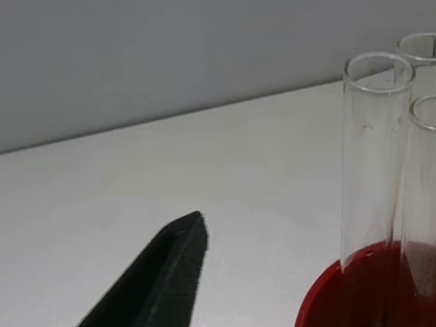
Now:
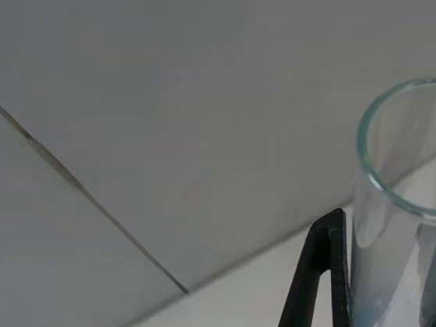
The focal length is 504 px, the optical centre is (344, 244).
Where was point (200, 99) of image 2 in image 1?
out of view
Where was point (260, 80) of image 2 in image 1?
out of view
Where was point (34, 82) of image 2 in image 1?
out of view
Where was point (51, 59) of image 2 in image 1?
out of view
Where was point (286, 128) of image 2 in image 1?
out of view
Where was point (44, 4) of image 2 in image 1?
out of view
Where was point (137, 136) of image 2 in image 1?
out of view
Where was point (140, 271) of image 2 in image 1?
out of view
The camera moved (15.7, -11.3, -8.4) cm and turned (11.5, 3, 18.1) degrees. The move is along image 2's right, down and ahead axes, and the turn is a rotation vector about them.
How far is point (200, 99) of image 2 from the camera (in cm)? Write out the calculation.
Match in image 1: out of view, so can't triangulate
Estimated depth ≈ 33.0 cm
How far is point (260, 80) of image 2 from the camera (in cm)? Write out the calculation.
Match in image 1: out of view, so can't triangulate
Estimated depth ≈ 34.0 cm
